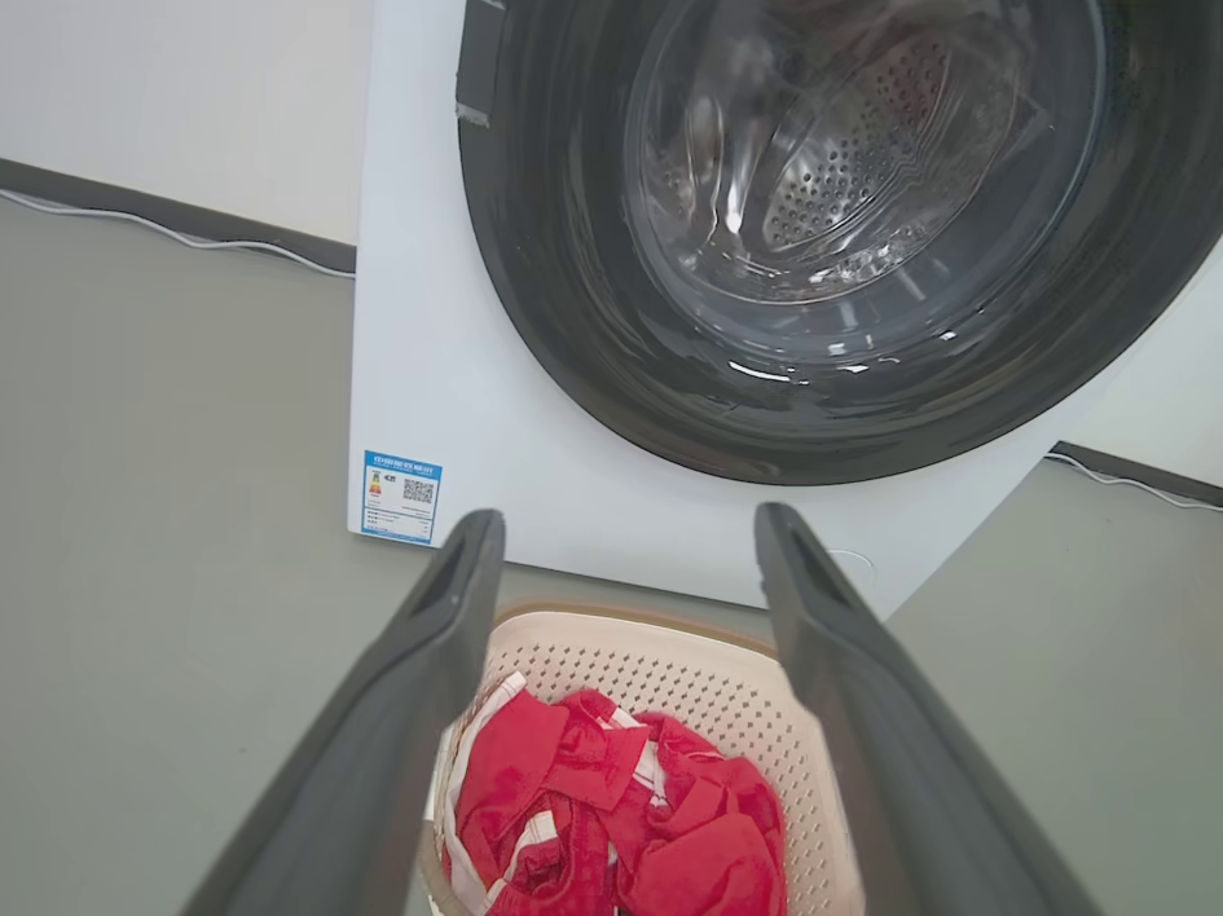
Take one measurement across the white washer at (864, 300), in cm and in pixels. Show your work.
Actual size ≈ 60.8 cm
Endpoints: (356, 300), (1169, 300)
Size in pixels = 1169 - 356 = 813 px
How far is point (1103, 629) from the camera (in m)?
1.005
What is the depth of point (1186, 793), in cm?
79.2
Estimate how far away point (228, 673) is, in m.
0.520
